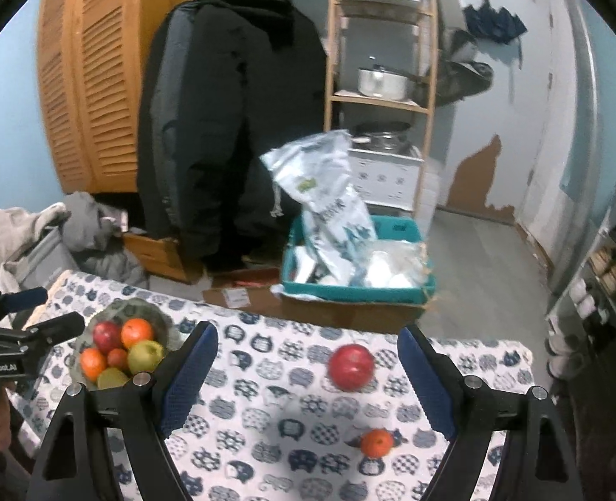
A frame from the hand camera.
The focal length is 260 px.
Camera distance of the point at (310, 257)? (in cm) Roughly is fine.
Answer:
about 67 centimeters
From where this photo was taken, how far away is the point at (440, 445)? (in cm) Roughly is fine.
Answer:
about 28 centimeters
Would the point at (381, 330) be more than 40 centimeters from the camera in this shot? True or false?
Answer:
true
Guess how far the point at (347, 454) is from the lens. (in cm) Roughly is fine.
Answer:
about 28 centimeters
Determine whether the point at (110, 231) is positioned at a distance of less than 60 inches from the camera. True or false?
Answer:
true
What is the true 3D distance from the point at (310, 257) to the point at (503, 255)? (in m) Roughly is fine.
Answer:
about 1.25 meters
